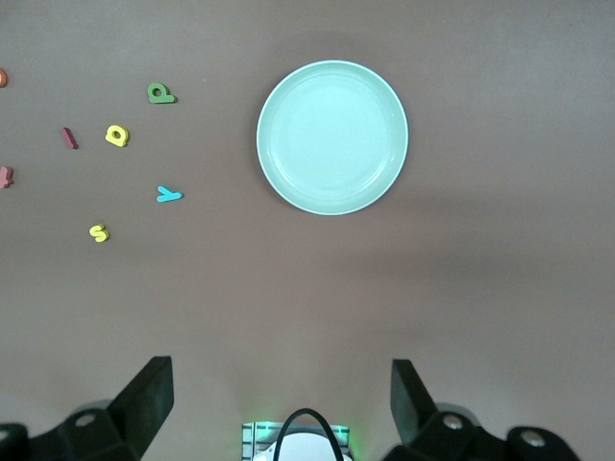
true width of the blue plate: 20cm
